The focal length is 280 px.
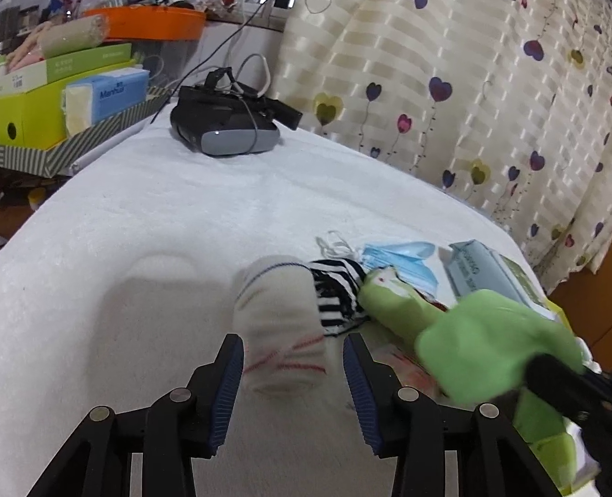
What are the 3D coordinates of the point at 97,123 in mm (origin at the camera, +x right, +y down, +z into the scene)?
(-267, -170, 265)

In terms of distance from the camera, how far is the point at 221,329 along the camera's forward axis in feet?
0.534

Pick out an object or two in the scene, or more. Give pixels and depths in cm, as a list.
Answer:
- headset [224, 126]: 29.7 cm
- black-and-white striped sock [338, 287]: 18.8 cm
- white bed cover [109, 277]: 15.7 cm

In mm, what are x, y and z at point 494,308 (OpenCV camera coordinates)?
(92, 27, 112)

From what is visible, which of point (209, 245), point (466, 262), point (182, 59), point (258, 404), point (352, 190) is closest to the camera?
point (258, 404)

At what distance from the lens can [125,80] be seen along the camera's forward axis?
0.284 metres

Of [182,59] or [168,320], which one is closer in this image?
[168,320]

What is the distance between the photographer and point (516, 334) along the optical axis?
0.097 metres

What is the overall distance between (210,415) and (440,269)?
11.85 inches

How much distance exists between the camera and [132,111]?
1.090ft

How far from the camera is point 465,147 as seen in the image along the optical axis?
1.987ft

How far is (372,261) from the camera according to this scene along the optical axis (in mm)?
220

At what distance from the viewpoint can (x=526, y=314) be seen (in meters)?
0.101

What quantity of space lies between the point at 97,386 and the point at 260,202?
8.57 inches

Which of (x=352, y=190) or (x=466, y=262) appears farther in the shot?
(x=352, y=190)

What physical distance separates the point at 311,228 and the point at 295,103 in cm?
37.9

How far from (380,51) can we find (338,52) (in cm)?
9.0

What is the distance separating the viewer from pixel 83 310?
0.132 m
